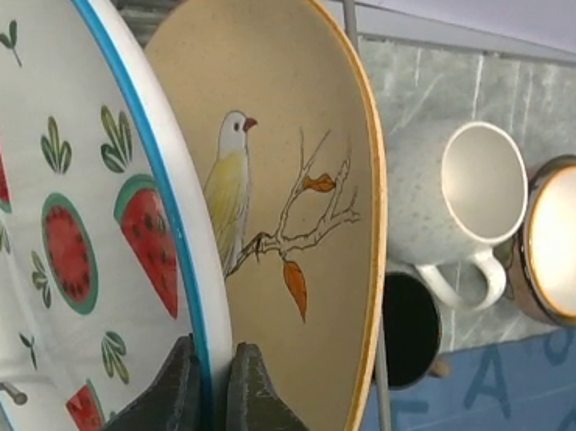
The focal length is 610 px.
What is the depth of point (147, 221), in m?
0.170
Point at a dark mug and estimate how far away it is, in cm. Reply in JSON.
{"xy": [411, 318], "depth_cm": 36.3}
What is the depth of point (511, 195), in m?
0.400
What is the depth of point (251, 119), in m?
0.221
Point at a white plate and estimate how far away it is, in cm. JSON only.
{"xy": [44, 106], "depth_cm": 19.4}
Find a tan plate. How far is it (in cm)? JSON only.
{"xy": [259, 72], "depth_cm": 21.1}
